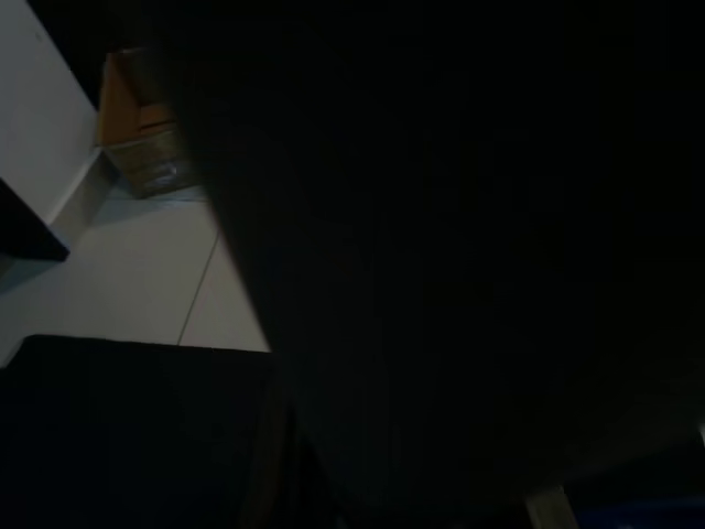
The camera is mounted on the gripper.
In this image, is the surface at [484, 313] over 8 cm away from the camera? No.
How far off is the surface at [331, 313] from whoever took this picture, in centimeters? 6.1 cm.
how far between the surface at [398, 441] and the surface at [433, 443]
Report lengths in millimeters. 5 mm.
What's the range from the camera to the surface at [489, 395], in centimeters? 6.3 cm.
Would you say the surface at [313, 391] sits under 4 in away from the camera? Yes.
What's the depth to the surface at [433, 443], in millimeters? 67 mm.
